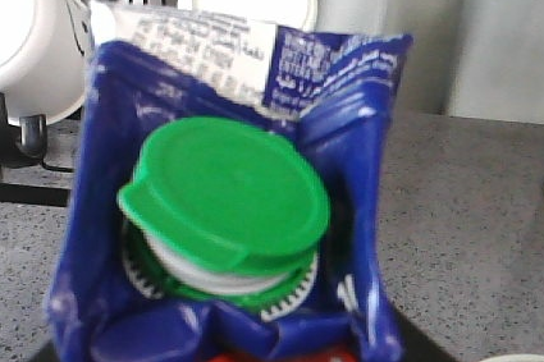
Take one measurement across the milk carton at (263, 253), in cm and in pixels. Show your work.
Actual size ≈ 4.5 cm
Edge pixels: (63, 248), (376, 256)
Apparent size = √((376 - 63)² + (256 - 248)²) = 313 px
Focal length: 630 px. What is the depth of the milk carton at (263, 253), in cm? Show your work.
Depth = focal length × actual size / apparent size = 630 × 4.5 / 313 = 9.1 cm
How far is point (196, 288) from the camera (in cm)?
9.1
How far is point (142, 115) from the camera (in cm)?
10.6
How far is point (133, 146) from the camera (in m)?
0.102
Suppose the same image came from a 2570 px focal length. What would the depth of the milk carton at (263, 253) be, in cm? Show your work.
Depth = focal length × actual size / apparent size = 2570 × 4.5 / 313 = 36.9 cm
